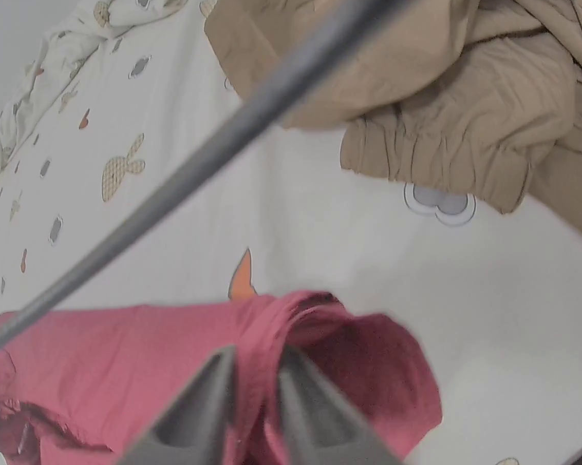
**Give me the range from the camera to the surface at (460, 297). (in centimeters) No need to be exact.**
14 cm

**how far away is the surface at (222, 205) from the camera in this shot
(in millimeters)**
240 mm

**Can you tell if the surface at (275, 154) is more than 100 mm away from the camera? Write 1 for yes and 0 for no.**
1

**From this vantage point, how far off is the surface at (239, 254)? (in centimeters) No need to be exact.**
22 cm

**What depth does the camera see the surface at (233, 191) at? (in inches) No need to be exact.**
9 in

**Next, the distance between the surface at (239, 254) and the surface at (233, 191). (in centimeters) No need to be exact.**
6 cm

